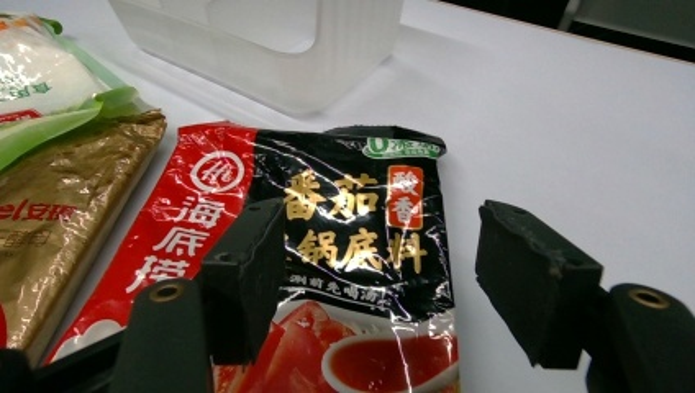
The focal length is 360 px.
Of the spot at (286, 66) and the spot at (87, 238), the more distant from the viewpoint is the spot at (286, 66).
The estimated depth of the spot at (31, 187) from the camera is 17.5cm.
The estimated distance from the spot at (71, 133) to the spot at (71, 239) is 7.9cm.
The distance from the camera to the spot at (623, 45) is 155.2cm.
